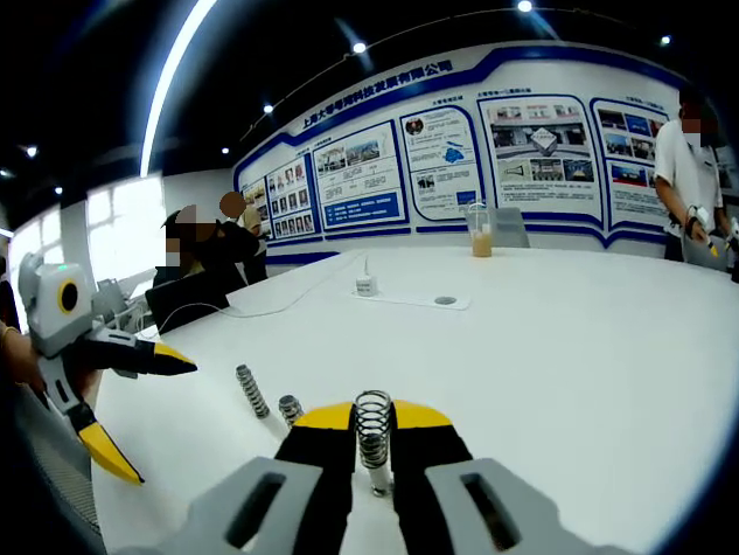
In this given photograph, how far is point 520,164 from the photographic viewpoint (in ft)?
5.08

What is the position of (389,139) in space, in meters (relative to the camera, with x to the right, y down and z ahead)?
(0.189, -1.363, 2.149)

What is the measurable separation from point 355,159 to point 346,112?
0.60 meters

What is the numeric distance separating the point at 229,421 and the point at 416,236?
7.598 ft

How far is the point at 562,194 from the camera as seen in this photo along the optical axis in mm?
1414

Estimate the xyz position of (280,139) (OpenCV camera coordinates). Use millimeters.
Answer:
(-1308, -2037, 3041)

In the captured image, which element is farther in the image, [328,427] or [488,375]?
[488,375]

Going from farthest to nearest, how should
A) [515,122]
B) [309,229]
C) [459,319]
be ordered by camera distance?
[309,229] > [515,122] > [459,319]

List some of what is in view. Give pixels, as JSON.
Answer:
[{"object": "spring", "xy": [371, 427]}]

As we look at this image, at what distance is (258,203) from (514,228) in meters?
3.84

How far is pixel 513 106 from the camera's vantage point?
138.4 cm

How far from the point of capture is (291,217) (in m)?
3.37

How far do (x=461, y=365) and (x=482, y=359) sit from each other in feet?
0.09

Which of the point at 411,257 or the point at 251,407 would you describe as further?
the point at 411,257

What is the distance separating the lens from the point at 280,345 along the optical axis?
349 mm

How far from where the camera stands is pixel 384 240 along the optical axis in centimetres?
258.5

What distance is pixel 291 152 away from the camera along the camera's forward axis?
298.7 cm

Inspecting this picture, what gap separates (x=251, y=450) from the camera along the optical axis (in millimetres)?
155
